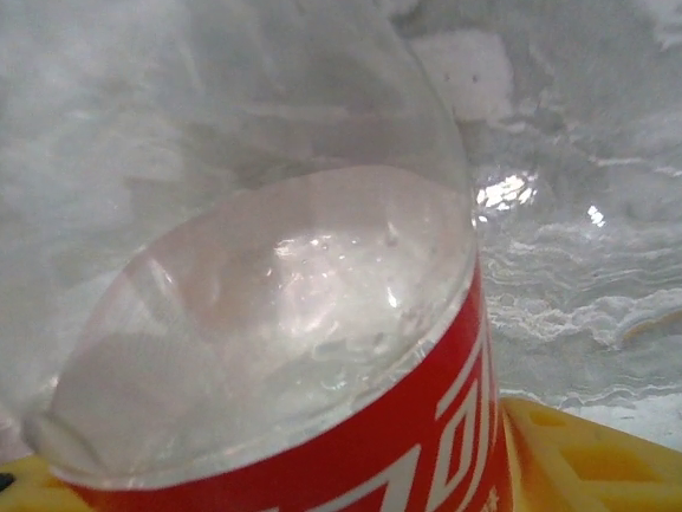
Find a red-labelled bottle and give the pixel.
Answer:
[286,321]

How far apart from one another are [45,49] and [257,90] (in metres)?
0.05

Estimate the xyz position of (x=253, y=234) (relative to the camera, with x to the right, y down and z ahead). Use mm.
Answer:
(-24, -6, 126)

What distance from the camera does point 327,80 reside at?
0.348ft

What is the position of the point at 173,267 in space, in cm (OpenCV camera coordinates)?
(-4.6, 0.3, 12.8)

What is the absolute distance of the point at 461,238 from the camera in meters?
0.12

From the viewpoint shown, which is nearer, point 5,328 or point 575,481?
point 575,481

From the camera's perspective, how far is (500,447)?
72 millimetres

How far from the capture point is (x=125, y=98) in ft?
0.36

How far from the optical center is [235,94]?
0.355 ft

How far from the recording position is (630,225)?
0.397ft

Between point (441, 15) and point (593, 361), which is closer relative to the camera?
point (441, 15)

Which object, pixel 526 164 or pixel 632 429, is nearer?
pixel 526 164

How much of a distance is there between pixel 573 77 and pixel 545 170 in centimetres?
2.2

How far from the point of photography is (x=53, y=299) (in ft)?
0.46

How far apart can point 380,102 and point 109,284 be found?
95mm

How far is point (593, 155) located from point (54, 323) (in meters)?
0.16

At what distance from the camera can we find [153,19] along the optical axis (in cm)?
10.1
